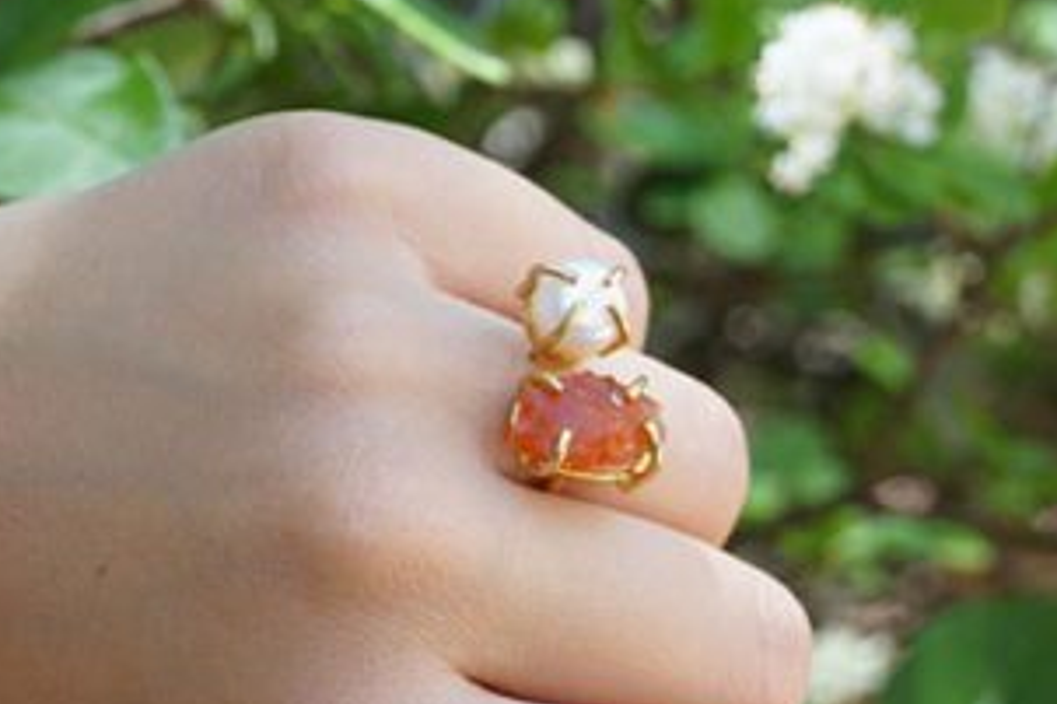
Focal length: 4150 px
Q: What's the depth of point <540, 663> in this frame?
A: around 428 millimeters
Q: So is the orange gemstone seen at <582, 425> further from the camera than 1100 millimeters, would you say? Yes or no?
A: no
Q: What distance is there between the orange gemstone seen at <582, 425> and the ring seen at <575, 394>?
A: around 3 millimeters
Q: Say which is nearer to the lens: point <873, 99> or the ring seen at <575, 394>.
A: the ring seen at <575, 394>
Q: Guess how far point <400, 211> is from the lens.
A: around 444 millimeters
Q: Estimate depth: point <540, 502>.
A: around 429 millimeters
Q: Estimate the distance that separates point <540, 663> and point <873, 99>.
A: around 185 millimeters
